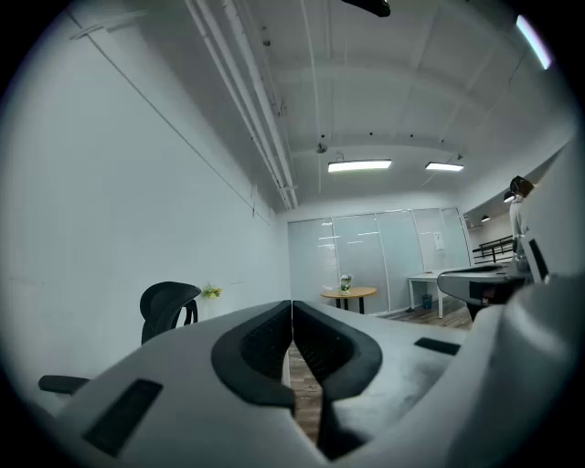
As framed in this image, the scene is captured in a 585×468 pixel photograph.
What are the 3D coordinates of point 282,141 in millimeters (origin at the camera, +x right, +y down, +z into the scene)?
(-132, -1358, 1789)

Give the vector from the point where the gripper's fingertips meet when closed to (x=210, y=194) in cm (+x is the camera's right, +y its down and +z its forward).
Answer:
(-78.1, -43.6, 107.0)

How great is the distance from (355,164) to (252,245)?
223.6cm

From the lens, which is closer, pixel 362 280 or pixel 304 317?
pixel 304 317

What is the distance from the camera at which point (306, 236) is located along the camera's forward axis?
3369mm

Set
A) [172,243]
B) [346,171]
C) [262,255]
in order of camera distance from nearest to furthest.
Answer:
[172,243], [262,255], [346,171]

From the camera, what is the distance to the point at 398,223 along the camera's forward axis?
301.7cm

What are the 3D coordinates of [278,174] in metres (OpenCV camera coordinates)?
(-0.231, -1.023, 2.228)

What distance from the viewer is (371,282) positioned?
2.833 meters

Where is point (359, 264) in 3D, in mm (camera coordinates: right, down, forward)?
(1574, 707, 2991)

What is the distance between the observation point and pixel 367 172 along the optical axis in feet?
11.283

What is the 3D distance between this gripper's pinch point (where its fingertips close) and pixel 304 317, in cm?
2.2

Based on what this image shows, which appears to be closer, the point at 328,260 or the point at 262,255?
the point at 262,255

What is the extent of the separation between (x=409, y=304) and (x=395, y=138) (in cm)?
392.0

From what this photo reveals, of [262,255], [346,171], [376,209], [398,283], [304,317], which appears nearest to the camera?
[304,317]

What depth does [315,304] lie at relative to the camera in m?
0.097

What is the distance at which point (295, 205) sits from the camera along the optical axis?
3.431 meters

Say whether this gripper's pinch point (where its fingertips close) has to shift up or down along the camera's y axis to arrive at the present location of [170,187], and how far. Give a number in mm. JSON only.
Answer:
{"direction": "up", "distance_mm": 371}

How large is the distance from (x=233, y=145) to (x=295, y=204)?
2.049 metres

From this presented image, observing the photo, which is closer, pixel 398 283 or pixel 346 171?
pixel 398 283

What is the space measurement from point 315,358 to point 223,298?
1.406 m

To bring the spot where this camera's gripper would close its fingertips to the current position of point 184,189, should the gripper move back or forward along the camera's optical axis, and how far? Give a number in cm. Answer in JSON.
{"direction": "forward", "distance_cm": 75.0}

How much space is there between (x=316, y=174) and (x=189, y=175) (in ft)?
10.696

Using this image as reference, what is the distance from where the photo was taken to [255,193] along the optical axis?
7.598 feet

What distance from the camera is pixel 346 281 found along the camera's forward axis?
2262mm

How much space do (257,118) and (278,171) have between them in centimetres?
97.9

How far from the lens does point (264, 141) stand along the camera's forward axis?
154.9 cm
